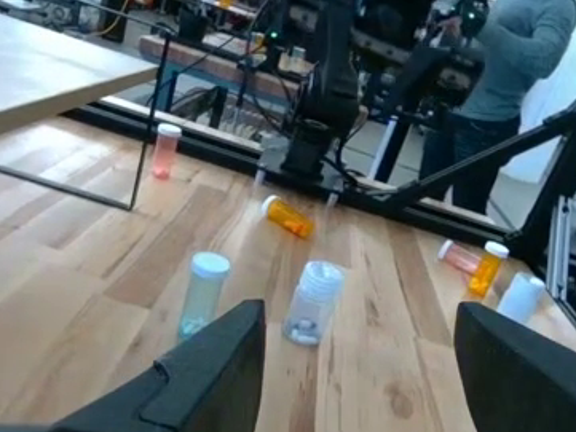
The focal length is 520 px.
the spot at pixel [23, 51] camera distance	38.3 centimeters
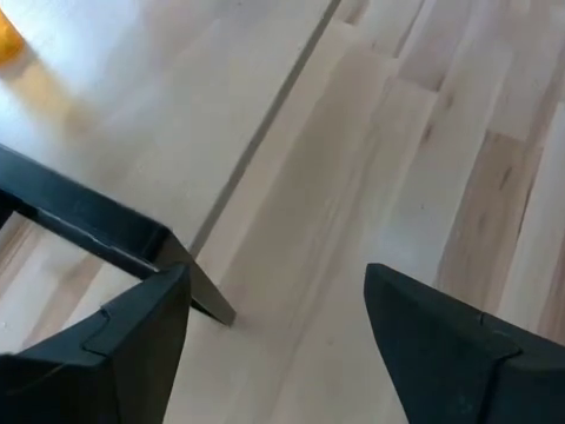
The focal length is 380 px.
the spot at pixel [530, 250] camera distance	28.7 centimeters
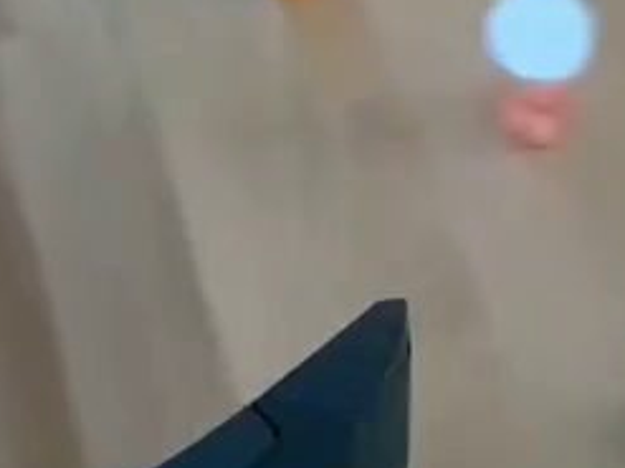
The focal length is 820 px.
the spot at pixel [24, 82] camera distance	46.5 centimeters
